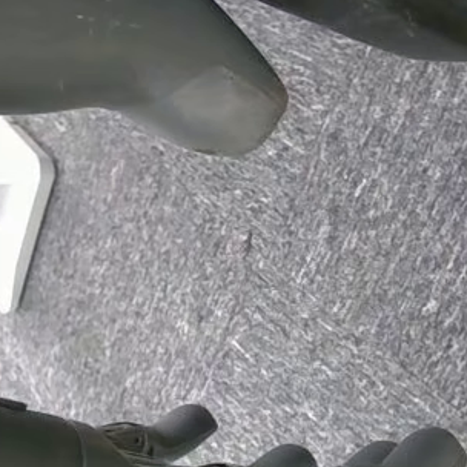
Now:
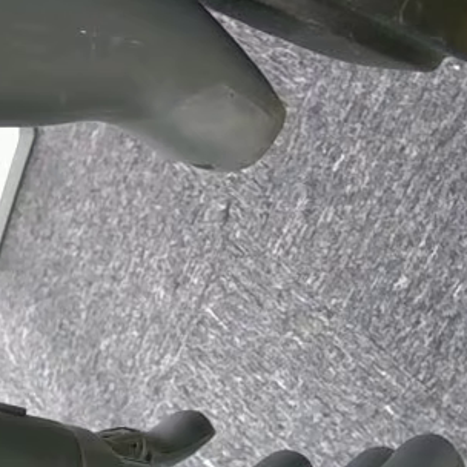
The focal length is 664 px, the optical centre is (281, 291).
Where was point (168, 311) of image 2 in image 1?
[192, 345]
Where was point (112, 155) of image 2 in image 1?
[133, 191]
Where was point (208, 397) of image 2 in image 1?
[236, 431]
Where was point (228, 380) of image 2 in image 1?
[256, 413]
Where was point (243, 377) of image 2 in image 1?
[272, 409]
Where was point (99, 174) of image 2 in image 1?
[119, 211]
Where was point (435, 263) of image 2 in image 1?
[464, 285]
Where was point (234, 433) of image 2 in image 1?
out of view
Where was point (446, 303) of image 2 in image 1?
out of view
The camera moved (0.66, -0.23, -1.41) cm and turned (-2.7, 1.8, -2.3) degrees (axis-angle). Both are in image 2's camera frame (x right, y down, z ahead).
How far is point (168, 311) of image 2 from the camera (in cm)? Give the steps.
Same point in image 1: (192, 345)
Lens distortion: small
Without the rotation = (192, 345) rotated by (2.7, -1.8, 2.3) degrees = (169, 310)
Shift in x = 169 - 168 = 1 px, too small to triangulate
Estimated depth ≈ 110.6 cm
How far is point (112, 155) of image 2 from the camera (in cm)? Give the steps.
Same point in image 1: (133, 191)
Lens distortion: small
Without the rotation = (133, 191) rotated by (2.7, -1.8, 2.3) degrees = (114, 151)
Shift in y = 151 - 155 = -4 px, too small to triangulate
Estimated depth ≈ 116.1 cm
